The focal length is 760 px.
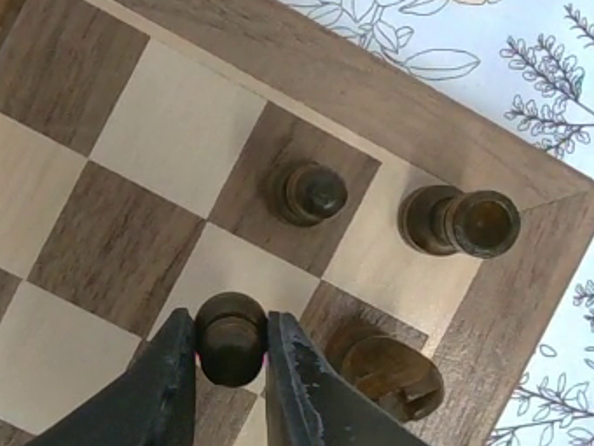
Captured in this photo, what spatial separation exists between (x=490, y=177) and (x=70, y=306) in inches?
4.03

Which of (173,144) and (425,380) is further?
(173,144)

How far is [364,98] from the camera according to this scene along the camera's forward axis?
0.582 ft

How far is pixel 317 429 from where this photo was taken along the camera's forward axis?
3.39 inches

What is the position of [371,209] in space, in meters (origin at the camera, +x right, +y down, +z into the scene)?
(0.017, -0.003, 0.179)

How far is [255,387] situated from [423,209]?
0.056m

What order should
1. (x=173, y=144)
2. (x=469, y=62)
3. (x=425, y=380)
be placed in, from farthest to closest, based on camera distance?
1. (x=469, y=62)
2. (x=173, y=144)
3. (x=425, y=380)

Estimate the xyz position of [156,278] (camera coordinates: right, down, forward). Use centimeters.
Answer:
(-3.2, 1.3, 17.0)

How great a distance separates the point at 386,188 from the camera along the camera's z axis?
0.179 meters

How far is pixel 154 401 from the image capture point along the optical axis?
9.4cm

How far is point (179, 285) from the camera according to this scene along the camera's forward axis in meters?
0.171

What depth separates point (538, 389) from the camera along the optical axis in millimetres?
214

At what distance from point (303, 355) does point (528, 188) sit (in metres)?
0.092

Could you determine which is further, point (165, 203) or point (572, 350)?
point (572, 350)

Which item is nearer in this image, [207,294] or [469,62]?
[207,294]

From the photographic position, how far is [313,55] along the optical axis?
6.89 inches

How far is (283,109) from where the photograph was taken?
174 mm

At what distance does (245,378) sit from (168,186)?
0.056m

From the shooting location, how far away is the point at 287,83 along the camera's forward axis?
0.174 meters

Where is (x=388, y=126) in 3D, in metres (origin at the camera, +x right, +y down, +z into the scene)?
(0.021, -0.022, 0.179)

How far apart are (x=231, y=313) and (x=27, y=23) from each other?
80mm

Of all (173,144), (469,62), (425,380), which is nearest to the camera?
(425,380)
